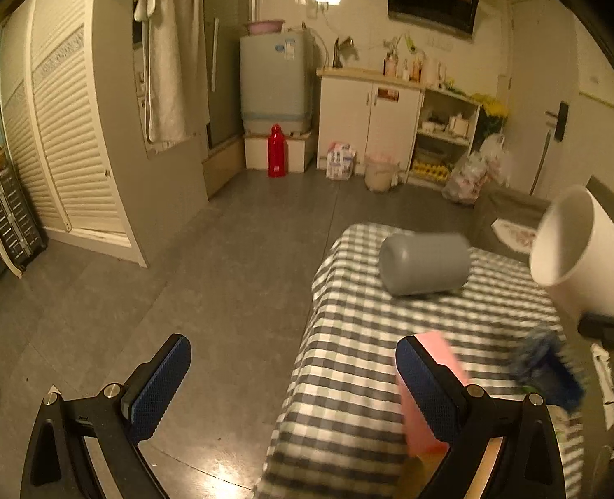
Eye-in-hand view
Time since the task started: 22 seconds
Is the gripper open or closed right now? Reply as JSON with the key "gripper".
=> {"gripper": "open"}
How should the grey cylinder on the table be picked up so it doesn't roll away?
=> Grip it gently across its sides
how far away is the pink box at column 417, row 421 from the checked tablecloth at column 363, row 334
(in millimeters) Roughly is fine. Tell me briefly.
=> About 105 mm.
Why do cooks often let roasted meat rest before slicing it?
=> Resting helps the meat hold on to its juices when it is cut.
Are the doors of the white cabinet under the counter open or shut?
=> Shut
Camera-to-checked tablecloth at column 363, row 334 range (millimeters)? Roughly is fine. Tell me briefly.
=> Maybe 238 mm.
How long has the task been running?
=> The task has been running for 22 seconds.
